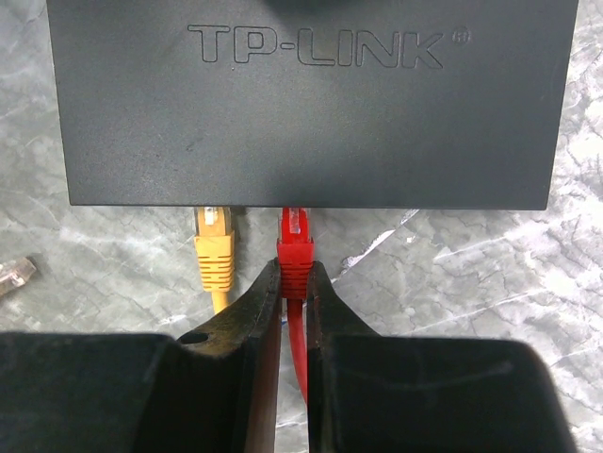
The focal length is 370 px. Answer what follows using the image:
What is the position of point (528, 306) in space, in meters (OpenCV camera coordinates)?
(0.096, 0.036, 0.160)

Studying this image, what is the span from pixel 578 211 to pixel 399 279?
0.262 feet

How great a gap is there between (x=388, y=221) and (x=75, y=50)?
0.120 m

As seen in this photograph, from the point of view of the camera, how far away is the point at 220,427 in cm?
4.9

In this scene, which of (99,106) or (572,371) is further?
(572,371)

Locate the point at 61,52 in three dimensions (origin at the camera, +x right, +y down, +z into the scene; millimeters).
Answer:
(-73, -51, 109)

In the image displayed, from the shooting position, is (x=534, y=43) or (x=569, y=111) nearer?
(x=534, y=43)

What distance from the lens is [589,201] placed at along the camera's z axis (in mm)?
152

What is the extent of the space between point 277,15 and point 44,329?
0.153 meters

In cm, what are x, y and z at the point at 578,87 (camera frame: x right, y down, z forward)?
(10.4, -5.3, 14.2)

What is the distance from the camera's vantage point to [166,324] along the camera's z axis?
0.509 ft

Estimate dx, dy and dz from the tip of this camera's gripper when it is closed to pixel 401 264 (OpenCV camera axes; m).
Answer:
(0.044, -0.002, 0.005)

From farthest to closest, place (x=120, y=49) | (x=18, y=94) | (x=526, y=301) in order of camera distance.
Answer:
(x=526, y=301) → (x=18, y=94) → (x=120, y=49)

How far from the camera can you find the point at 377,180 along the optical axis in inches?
4.72

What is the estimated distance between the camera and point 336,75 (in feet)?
0.367

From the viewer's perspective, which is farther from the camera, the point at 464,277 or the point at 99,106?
the point at 464,277

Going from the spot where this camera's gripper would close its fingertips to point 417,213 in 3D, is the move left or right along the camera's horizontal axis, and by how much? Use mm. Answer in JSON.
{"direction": "right", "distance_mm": 49}

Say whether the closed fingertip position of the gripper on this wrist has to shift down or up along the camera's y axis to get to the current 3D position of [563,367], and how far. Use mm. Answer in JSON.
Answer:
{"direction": "down", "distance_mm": 47}

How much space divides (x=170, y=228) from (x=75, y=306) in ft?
0.172

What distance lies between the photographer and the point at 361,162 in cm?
11.8

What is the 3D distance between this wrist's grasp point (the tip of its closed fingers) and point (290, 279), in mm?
28

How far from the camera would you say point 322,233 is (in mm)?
150

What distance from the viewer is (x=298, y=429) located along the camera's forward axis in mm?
71

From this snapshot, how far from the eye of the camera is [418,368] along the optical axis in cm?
3.2

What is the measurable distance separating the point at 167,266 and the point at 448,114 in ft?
0.389

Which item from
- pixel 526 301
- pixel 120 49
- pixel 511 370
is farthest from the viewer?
pixel 526 301
